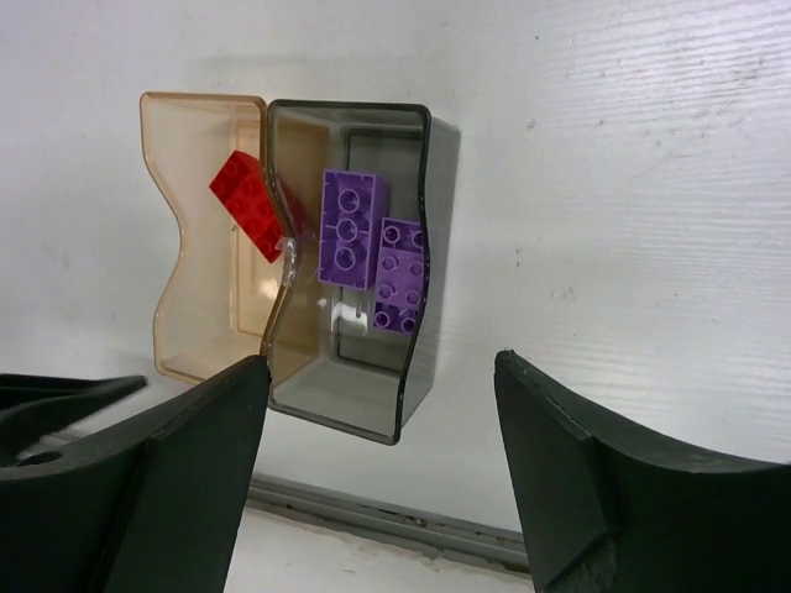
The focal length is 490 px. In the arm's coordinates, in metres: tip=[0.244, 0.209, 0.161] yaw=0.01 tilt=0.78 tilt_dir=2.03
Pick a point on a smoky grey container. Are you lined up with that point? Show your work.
Smoky grey container: at (359, 371)
Spot straight below the gripper: (485, 292)
Gap right in the image ≈ -0.081 m
Gap up in the image ≈ -0.055 m
Image right, in the arm's axes = (cos(yaw), sin(yaw)) = (cos(0.01), sin(0.01)) = (1.000, 0.010)
Image up, in the arm's axes = (-sin(yaw), cos(yaw)) = (-0.010, 1.000)
Move = gap right × image right + gap up × image up = -0.081 × (1.000, 0.010) + (-0.055) × (-0.010, 1.000) = (-0.080, -0.056) m
Target = tip + move = (0.244, 0.209) + (-0.080, -0.056) = (0.164, 0.153) m
Length of the move = √((-0.080)² + (-0.056)²) = 0.098 m
Lined up (within 0.02 m)? 0.098 ≥ 0.02, so no
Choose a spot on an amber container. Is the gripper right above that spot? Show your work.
Amber container: at (204, 264)
Spot straight below the gripper: (485, 292)
Gap right in the image ≈ -0.178 m
Gap up in the image ≈ 0.013 m
Image right, in the arm's axes = (cos(yaw), sin(yaw)) = (cos(0.01), sin(0.01)) = (1.000, 0.010)
Image up, in the arm's axes = (-sin(yaw), cos(yaw)) = (-0.010, 1.000)
Move = gap right × image right + gap up × image up = -0.178 × (1.000, 0.010) + 0.013 × (-0.010, 1.000) = (-0.178, 0.011) m
Target = tip + move = (0.244, 0.209) + (-0.178, 0.011) = (0.066, 0.220) m
Length of the move = √((-0.178)² + 0.011²) = 0.178 m
Lined up (within 0.02 m)? 0.178 ≥ 0.02, so no
